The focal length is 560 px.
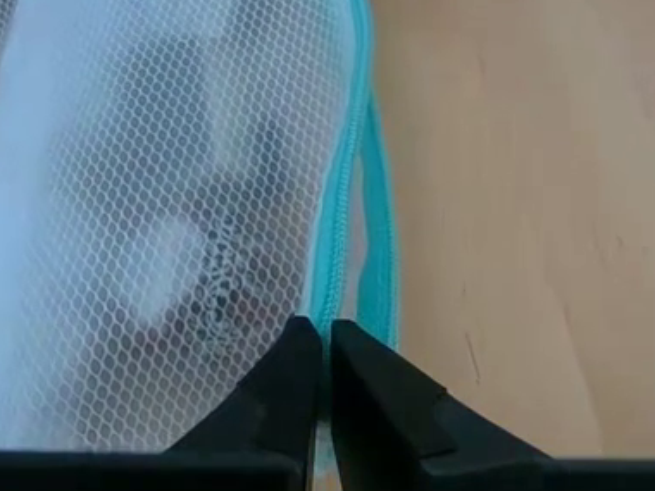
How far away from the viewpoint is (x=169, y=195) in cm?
16.8

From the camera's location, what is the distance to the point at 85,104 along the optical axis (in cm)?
18.5

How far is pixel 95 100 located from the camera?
18.5 centimetres

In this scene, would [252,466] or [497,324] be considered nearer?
[252,466]

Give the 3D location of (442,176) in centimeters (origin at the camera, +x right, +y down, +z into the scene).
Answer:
(4.2, -2.6, 21.5)

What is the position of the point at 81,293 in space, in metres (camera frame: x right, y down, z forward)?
(-0.074, 0.014, 0.161)

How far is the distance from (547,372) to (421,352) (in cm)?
3.9

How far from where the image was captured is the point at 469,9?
0.242 metres

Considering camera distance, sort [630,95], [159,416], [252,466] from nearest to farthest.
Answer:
[252,466] → [159,416] → [630,95]

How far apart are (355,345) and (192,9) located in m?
0.148

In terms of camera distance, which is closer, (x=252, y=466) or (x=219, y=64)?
(x=252, y=466)

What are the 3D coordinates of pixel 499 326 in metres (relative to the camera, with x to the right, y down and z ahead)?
(0.056, 0.027, 0.189)

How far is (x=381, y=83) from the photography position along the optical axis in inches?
9.39

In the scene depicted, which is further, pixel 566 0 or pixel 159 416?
pixel 566 0

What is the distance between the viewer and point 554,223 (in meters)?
0.198

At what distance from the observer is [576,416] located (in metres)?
0.174

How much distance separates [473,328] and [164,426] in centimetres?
10.4

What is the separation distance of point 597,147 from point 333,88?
99 millimetres

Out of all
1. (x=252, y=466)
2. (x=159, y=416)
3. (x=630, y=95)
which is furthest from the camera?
(x=630, y=95)

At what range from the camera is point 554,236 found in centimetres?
19.6

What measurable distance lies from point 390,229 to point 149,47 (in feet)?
0.346

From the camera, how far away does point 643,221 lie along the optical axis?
19.1cm

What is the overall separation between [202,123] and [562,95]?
0.133m
